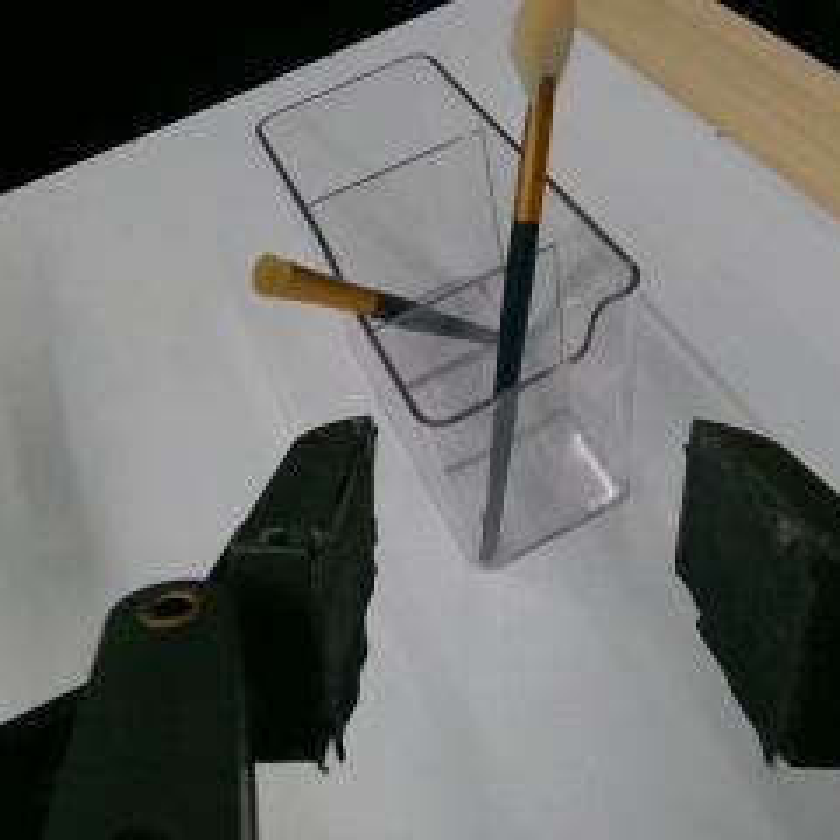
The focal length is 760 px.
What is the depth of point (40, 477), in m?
0.307
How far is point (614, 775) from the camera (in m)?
0.210
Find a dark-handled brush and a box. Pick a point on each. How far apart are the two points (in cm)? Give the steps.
Dark-handled brush: pixel (519, 264), depth ≈ 20.9 cm
Box: pixel (537, 460), depth ≈ 21.2 cm
Difference in the image plane ≈ 5.4 cm
Depth difference = 21.2 - 20.9 = 0.3 cm
Distance = √(difference in the image plane² + depth difference²) = √(5.4² + 0.3²) = 5.4 cm
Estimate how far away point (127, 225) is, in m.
0.392
